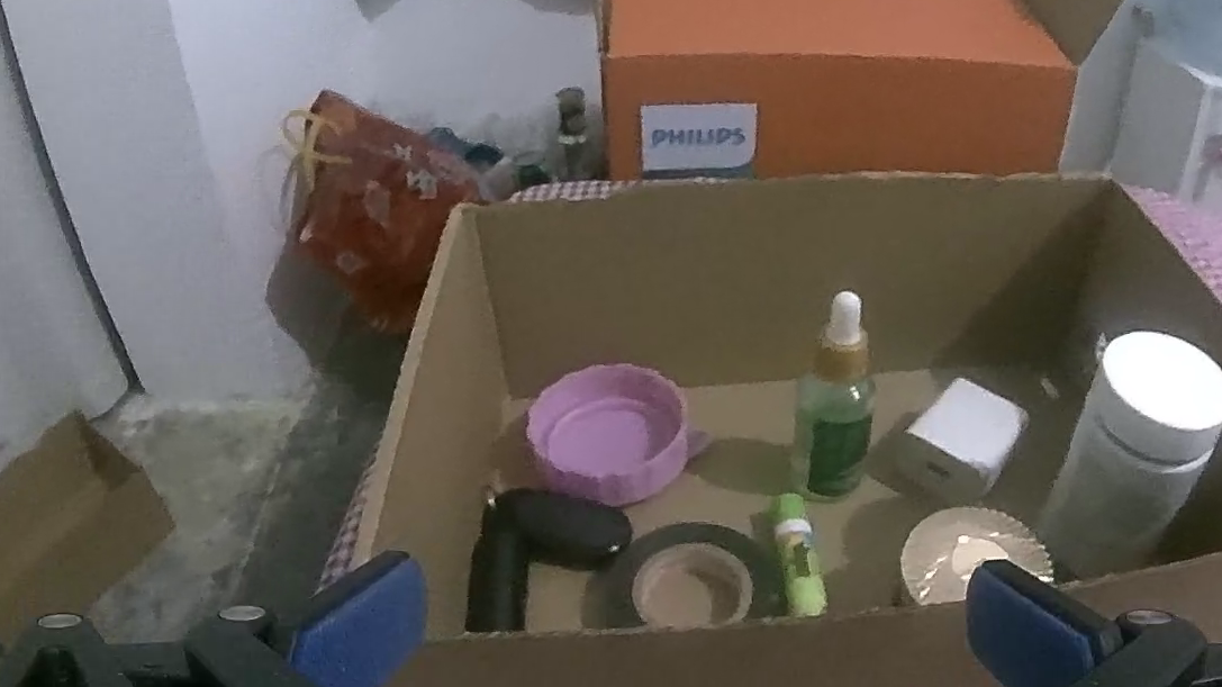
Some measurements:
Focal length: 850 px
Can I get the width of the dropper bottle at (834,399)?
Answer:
About 30 millimetres.
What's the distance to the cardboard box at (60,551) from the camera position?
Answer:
About 777 millimetres.
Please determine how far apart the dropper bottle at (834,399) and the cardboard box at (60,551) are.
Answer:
About 952 millimetres.
